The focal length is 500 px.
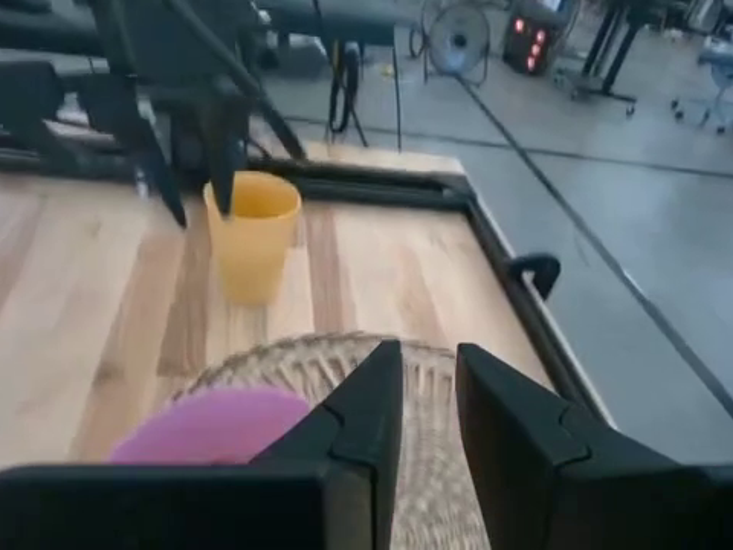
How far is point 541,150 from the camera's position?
129.89 inches

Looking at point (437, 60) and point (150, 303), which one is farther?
point (437, 60)

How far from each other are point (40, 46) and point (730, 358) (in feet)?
8.103

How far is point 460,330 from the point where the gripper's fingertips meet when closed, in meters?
0.408

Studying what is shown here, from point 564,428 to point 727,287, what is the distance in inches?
117.40

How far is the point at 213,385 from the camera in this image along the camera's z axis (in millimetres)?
395

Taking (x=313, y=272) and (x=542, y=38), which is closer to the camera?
(x=313, y=272)

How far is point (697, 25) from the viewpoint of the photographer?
478.2 cm

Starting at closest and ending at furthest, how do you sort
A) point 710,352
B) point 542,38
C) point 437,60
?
point 710,352 < point 437,60 < point 542,38

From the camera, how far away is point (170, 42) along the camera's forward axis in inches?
10.46

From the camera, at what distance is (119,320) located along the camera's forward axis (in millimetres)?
434

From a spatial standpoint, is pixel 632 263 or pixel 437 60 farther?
pixel 437 60

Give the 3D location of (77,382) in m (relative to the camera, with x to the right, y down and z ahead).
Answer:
(-0.217, 0.081, 0.380)

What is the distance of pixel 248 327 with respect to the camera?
45.5 cm

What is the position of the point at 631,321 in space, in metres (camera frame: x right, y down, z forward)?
(1.122, 0.197, 2.065)

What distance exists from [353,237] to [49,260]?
0.309 m

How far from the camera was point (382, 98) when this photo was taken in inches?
133.79

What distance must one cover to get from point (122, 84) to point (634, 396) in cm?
189.3

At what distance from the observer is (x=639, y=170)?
340.5 centimetres

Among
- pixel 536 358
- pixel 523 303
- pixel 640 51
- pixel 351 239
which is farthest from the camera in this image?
pixel 640 51

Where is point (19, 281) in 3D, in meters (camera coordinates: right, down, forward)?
(-0.304, 0.006, 0.444)

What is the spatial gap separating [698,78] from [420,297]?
241.12 inches

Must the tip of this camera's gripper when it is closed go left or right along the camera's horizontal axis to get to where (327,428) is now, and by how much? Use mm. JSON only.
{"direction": "left", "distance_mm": 20}

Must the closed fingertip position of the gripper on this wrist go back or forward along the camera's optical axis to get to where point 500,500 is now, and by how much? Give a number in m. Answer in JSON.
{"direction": "back", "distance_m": 0.030}

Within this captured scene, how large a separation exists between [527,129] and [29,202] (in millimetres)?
3509

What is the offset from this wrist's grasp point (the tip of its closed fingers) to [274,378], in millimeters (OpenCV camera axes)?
(-90, 66, 304)

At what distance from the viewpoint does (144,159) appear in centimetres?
28.5
